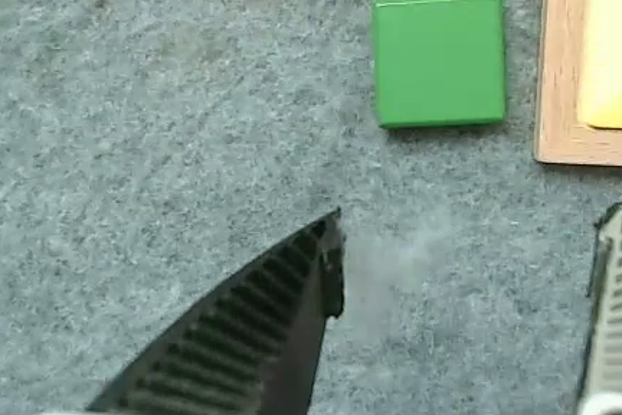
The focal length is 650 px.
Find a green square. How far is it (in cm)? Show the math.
Location: (438, 45)
Endpoints: (374, 62), (503, 57)
Size in pixels = √((503 - 374)² + (62 - 57)²) = 129 px
Physical size ≈ 3.5 cm
Distance from the camera = focal length × physical size / size in pixels = 650 × 3.5 / 129 = 17.6 cm
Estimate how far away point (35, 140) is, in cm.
20.1
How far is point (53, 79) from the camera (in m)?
0.199
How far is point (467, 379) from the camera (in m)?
0.193
